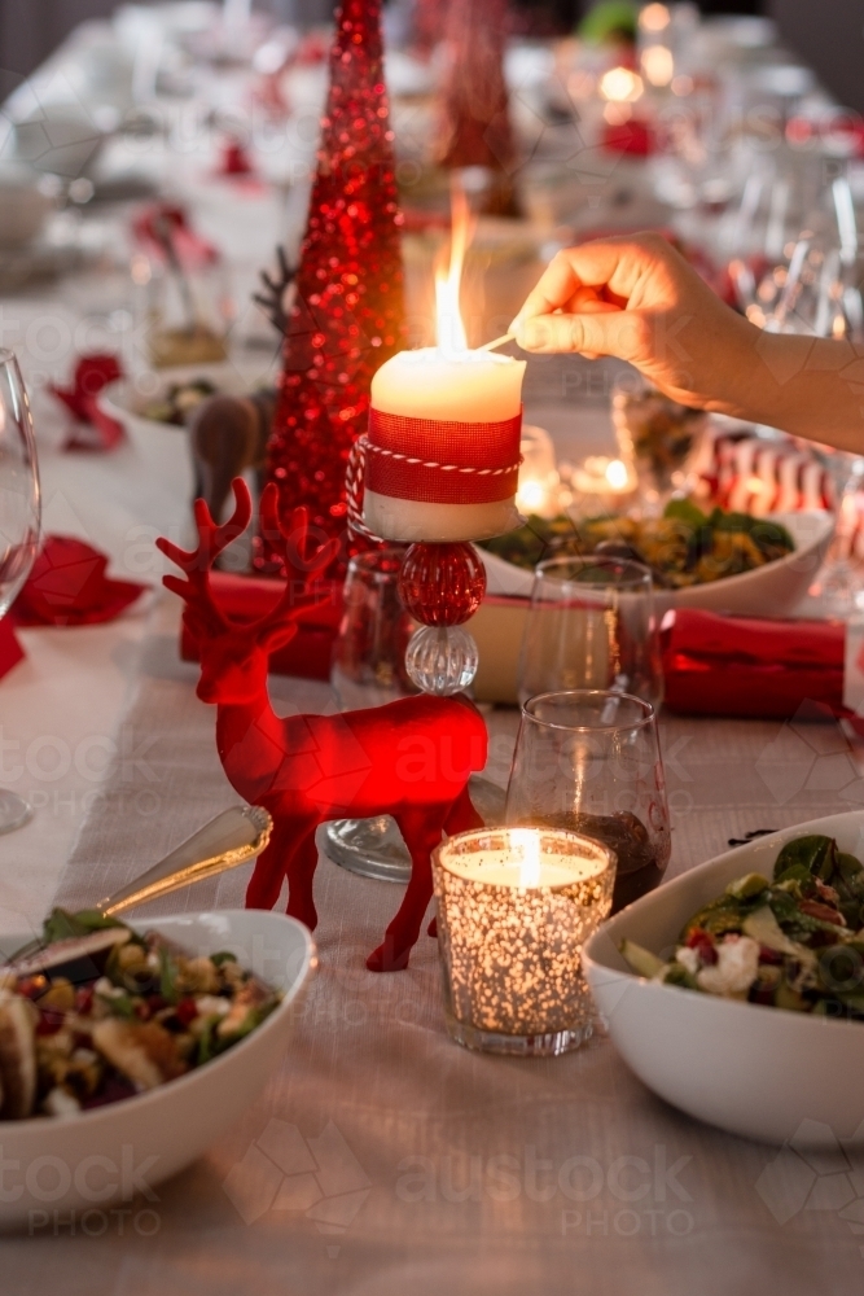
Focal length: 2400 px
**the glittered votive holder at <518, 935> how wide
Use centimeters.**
about 6.1 cm

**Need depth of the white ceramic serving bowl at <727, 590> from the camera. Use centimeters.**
about 140.0 cm

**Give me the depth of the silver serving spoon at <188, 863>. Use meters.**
about 1.009 m

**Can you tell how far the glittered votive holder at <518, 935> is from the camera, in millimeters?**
about 972 mm

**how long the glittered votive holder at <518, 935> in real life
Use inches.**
about 3.6 in

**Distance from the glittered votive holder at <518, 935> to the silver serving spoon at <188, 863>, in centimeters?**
about 14.5 cm

